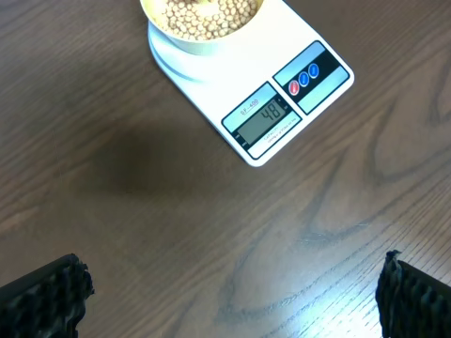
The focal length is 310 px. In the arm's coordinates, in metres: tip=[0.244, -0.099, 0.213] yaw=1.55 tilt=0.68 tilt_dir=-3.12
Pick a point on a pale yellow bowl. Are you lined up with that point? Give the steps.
Pale yellow bowl: pixel (205, 47)
Where the gripper would land if lowered vertically: (242, 250)
Offset right in the image ≈ -0.034 m
Offset up in the image ≈ 0.181 m
Image right, in the arm's axes = (cos(yaw), sin(yaw)) = (cos(1.55), sin(1.55)) = (0.021, 1.000)
Image up, in the arm's axes = (-sin(yaw), cos(yaw)) = (-1.000, 0.021)
Move = offset right × image right + offset up × image up = -0.034 × (0.021, 1.000) + 0.181 × (-1.000, 0.021) = (-0.182, -0.030) m
New position = tip + move = (0.244, -0.099) + (-0.182, -0.030) = (0.062, -0.129) m
Length of the move = √((-0.182)² + (-0.030)²) = 0.184 m
Lined up (within 0.02 m)? 0.184 ≥ 0.02, so no
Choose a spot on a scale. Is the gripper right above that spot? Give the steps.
Scale: pixel (263, 84)
Where the gripper would land if lowered vertically: (242, 250)
Offset right in the image ≈ 0.021 m
Offset up in the image ≈ 0.169 m
Image right, in the arm's axes = (cos(yaw), sin(yaw)) = (cos(1.55), sin(1.55)) = (0.021, 1.000)
Image up, in the arm's axes = (-sin(yaw), cos(yaw)) = (-1.000, 0.021)
Move = offset right × image right + offset up × image up = 0.021 × (0.021, 1.000) + 0.169 × (-1.000, 0.021) = (-0.169, 0.025) m
New position = tip + move = (0.244, -0.099) + (-0.169, 0.025) = (0.075, -0.074) m
Length of the move = √((-0.169)² + 0.025²) = 0.171 m
Lined up (within 0.02 m)? 0.171 ≥ 0.02, so no
